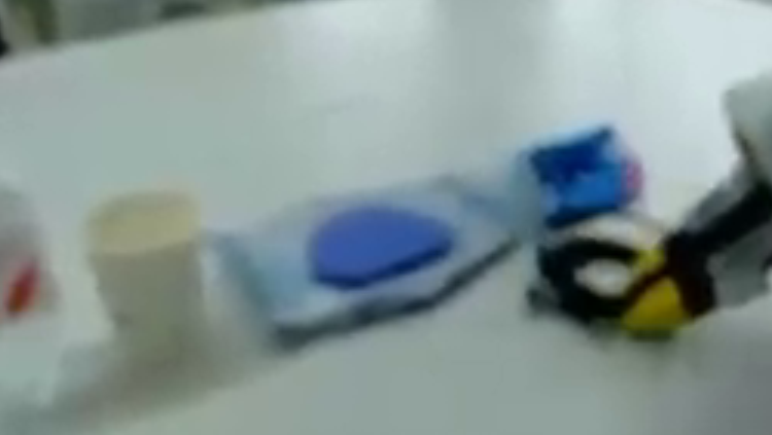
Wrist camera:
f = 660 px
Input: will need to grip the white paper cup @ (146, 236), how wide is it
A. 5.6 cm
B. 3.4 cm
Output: A
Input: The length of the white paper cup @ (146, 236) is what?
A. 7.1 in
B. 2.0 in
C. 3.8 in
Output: C
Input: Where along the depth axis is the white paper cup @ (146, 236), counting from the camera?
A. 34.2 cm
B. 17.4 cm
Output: A
